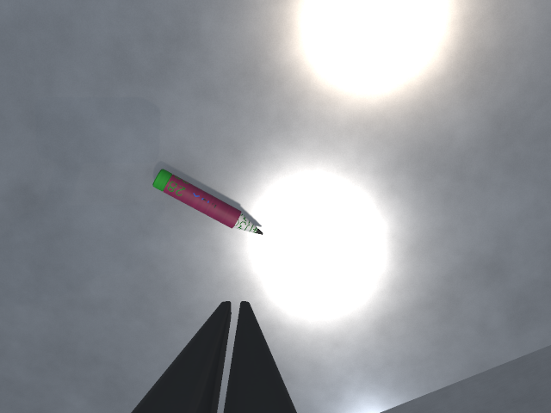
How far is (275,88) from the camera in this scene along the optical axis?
34.5 centimetres

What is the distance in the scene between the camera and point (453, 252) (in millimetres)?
393

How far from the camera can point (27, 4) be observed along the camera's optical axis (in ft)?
1.063

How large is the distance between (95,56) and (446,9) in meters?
0.273

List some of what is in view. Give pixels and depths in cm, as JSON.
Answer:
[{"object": "marker", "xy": [203, 201], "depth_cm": 35.7}]

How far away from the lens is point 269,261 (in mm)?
393

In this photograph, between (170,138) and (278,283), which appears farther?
(278,283)

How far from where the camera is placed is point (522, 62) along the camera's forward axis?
34.2cm

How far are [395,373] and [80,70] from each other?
0.400 m

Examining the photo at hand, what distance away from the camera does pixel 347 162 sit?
36.5 cm

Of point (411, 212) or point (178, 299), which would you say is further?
point (178, 299)

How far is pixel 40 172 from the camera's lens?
36.4 centimetres

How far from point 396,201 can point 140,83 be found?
235 millimetres

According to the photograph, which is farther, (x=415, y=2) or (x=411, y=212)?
(x=411, y=212)

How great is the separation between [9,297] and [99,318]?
8.4 cm

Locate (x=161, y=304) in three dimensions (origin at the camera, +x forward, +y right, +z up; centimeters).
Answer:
(40.6, -10.7, -9.2)

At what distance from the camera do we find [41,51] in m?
0.334

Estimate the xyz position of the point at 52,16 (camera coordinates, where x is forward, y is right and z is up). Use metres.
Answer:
(0.327, -0.169, 0.144)
